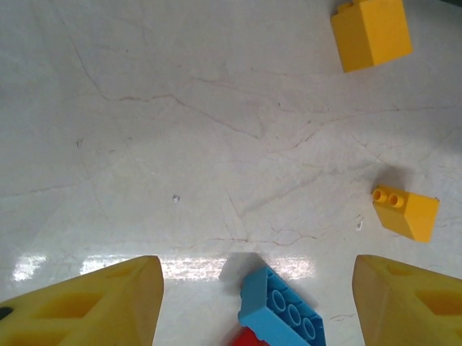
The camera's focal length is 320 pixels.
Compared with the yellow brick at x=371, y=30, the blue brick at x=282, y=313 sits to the left in the photo.
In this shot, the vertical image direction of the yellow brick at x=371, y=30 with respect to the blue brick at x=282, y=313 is up.
